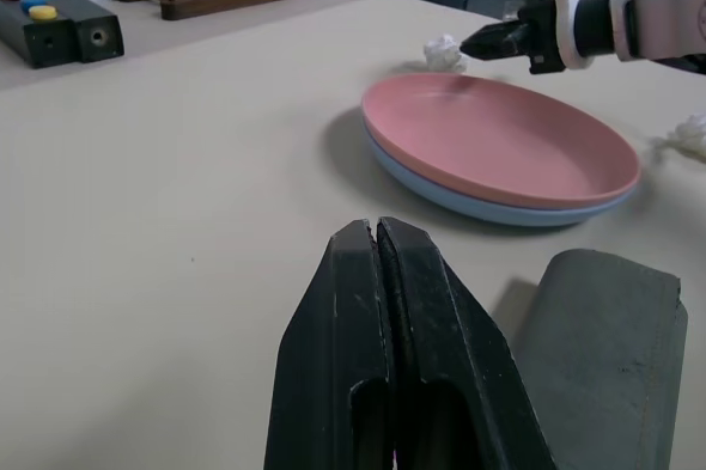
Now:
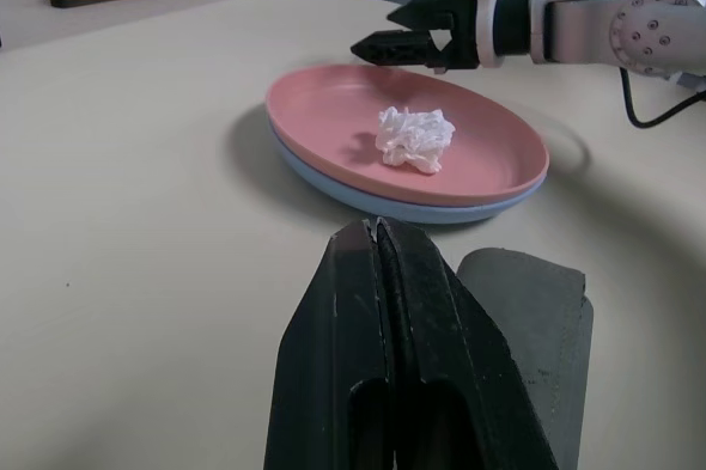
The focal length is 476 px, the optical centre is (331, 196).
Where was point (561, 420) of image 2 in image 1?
[656, 408]
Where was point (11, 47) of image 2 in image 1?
[132, 55]
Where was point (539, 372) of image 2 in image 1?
[633, 362]
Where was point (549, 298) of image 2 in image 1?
[643, 297]
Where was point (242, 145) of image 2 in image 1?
[337, 145]
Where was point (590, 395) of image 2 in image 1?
[684, 397]
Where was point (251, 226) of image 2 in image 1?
[349, 218]
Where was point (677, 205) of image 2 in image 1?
out of view
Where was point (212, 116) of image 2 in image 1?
[309, 119]
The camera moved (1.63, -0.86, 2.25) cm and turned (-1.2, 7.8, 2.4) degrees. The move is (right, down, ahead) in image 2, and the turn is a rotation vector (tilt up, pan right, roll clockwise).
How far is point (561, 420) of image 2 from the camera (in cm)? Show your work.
Match in image 1: (656, 408)
Lens distortion: small
Corrected for the turn = (656, 408) rotated by (1.2, -7.8, -2.4) degrees = (574, 369)
Parallax in y = 369 - 420 = -51 px
Pixels from centre = 369 - 196 = 173 px
Depth = (focal length · move down - pixels from centre · move ahead) / parallax = (476 · (-0.86) - 173 · 2.25) / (-51) = (-409.36 - 389.25) / (-51) = -798.61 / (-51) = 15.7 cm
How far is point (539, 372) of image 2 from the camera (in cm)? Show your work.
Match in image 1: (633, 362)
Lens distortion: small
Corrected for the turn = (633, 362) rotated by (1.2, -7.8, -2.4) degrees = (553, 329)
Parallax in y = 329 - 372 = -43 px
Pixels from centre = 329 - 196 = 133 px
Depth = (focal length · move down - pixels from centre · move ahead) / parallax = (476 · (-0.86) - 133 · 2.25) / (-43) = (-409.36 - 299.25) / (-43) = -708.61 / (-43) = 16.5 cm
